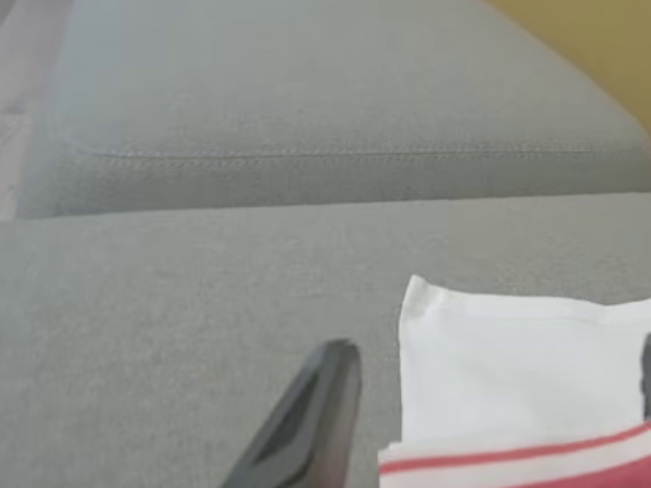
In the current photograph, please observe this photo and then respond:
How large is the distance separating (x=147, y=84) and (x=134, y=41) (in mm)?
103

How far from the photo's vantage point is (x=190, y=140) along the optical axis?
575 mm

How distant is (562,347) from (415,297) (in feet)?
0.232

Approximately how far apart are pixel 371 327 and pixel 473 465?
3.74 inches

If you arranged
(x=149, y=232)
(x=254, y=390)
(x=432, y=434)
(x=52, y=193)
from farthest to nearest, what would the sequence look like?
(x=52, y=193) > (x=149, y=232) > (x=254, y=390) > (x=432, y=434)

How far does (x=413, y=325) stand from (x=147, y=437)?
0.111 m

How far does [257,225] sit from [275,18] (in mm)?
425

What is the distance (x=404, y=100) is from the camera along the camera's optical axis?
24.83 inches

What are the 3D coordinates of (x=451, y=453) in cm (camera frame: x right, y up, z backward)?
(4.1, -6.9, -22.9)

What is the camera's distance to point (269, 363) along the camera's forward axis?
0.286 meters

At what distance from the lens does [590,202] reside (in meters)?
0.442

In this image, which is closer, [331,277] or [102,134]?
[331,277]

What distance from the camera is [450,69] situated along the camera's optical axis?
0.684 meters

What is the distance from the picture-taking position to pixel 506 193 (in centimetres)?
60.8

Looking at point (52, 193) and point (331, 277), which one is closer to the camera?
point (331, 277)

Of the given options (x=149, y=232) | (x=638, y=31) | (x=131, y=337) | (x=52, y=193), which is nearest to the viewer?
(x=131, y=337)

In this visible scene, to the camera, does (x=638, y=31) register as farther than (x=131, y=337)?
Yes

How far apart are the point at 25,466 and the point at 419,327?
0.148m

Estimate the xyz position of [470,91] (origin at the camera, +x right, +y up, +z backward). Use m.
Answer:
(0.132, 0.139, -0.655)

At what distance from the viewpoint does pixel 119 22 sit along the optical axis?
2.542 ft

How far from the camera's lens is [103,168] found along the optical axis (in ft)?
1.856

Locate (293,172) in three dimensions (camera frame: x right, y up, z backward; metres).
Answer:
(-0.022, 0.054, -0.577)

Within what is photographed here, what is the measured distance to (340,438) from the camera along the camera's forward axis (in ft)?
0.296
